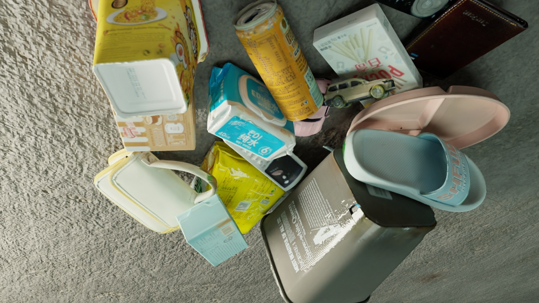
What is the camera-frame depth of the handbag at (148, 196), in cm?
62.6
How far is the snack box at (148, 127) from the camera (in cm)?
51.3
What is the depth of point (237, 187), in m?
0.685
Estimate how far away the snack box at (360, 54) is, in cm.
50.2
